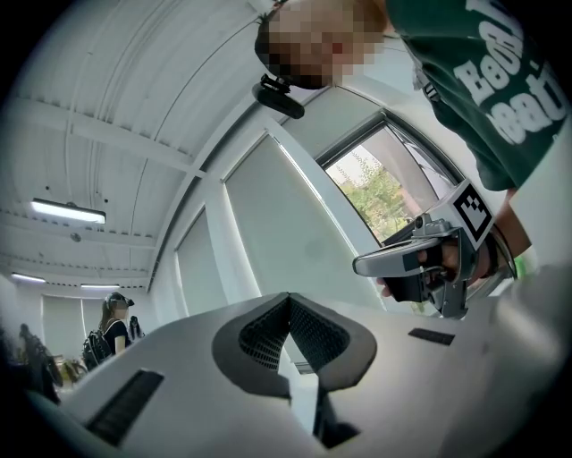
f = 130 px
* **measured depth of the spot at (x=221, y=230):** 43.9 in
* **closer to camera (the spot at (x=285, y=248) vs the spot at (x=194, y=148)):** the spot at (x=285, y=248)
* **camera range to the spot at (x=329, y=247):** 31.9 in
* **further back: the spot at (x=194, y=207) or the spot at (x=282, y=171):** the spot at (x=194, y=207)
